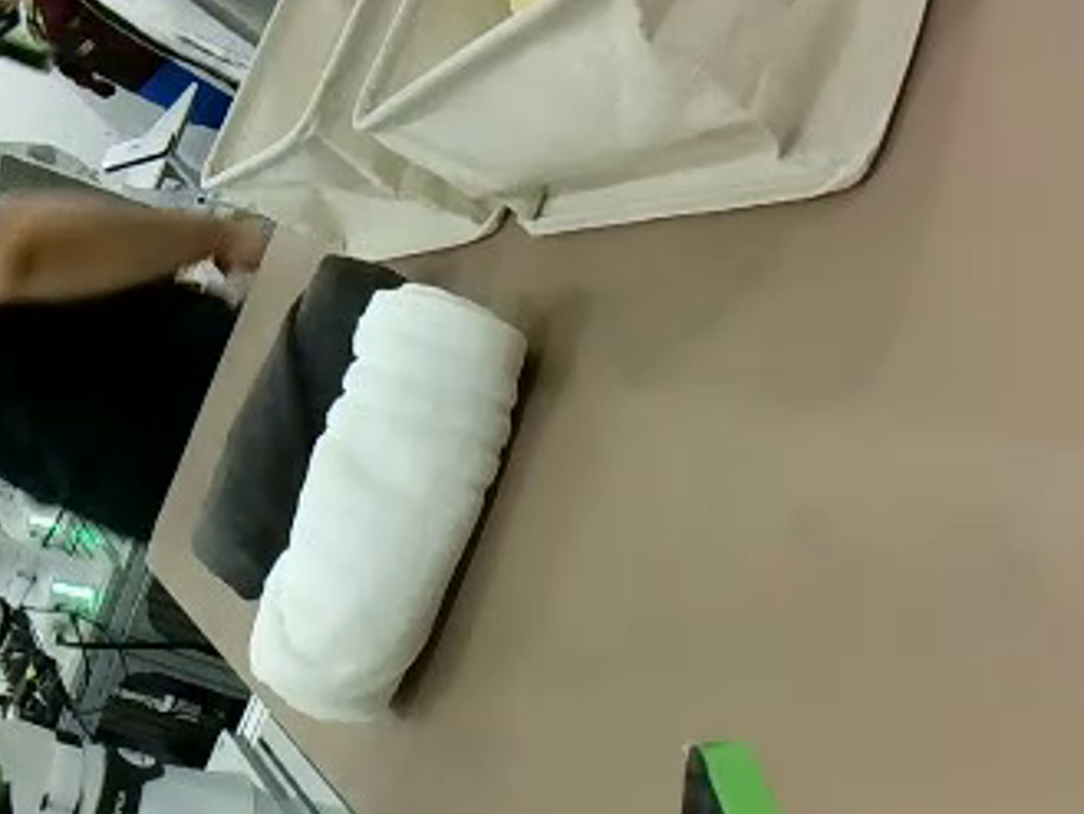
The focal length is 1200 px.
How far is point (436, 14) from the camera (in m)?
0.622
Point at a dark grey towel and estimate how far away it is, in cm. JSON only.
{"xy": [245, 525], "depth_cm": 71.1}
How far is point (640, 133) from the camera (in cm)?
43.9
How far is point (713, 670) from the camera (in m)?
0.388
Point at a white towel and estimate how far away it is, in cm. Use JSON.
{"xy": [420, 420], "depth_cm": 55.2}
